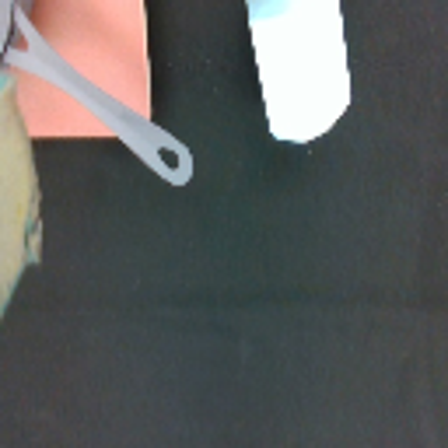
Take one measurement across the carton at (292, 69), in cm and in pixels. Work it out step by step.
Real span: about 5.1 cm
Opposite edges: (260, 74), (343, 62)
Apparent span = sqrt((343 - 260)^2 + (74 - 62)^2) = 84 px
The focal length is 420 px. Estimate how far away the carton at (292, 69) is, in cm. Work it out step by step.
Distance from the camera = focal length * real span / apparent span = 420 * 5.1 / 84 = 25.5 cm
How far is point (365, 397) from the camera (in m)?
0.40
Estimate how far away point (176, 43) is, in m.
0.32
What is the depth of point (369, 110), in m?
0.33
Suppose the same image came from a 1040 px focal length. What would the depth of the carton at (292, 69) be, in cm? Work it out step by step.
Distance from the camera = focal length * real span / apparent span = 1040 * 5.1 / 84 = 63.1 cm
